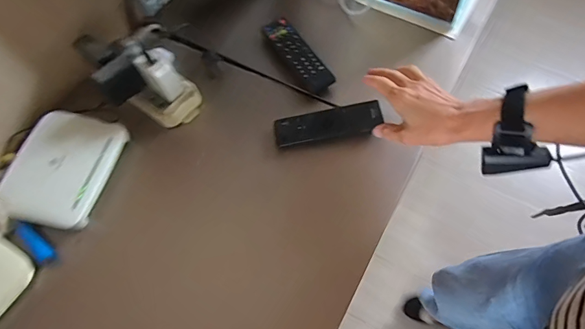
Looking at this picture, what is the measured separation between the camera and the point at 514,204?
3.688ft

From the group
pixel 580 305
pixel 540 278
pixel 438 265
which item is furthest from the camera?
pixel 438 265

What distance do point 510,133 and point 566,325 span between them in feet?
0.63

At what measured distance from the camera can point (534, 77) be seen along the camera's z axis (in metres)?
1.48

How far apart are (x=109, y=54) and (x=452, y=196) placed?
1034mm

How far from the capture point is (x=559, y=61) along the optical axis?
1.54m

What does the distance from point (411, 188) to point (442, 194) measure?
0.10 m

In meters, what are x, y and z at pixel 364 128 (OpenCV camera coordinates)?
(0.100, -0.049, 0.507)

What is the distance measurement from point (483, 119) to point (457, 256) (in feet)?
3.04

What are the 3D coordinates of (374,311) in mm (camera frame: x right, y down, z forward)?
(251, 448, 1102)

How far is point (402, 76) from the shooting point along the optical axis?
462mm

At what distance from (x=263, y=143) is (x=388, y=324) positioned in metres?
0.82

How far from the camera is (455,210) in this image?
46.55 inches

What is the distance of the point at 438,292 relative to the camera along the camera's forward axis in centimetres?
70.8

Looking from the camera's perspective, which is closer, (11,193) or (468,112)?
(468,112)

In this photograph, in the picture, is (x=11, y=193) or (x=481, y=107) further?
(x=11, y=193)

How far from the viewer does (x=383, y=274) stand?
45.20 inches

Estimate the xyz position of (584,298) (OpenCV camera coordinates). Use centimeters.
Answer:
(27.8, 12.8, 32.3)

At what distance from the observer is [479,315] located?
57.6cm

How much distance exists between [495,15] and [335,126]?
142.5cm

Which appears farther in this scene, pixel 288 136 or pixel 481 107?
pixel 288 136

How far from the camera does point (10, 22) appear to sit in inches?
19.97

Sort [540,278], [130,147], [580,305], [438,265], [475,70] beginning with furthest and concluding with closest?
[475,70] > [438,265] > [130,147] > [540,278] > [580,305]
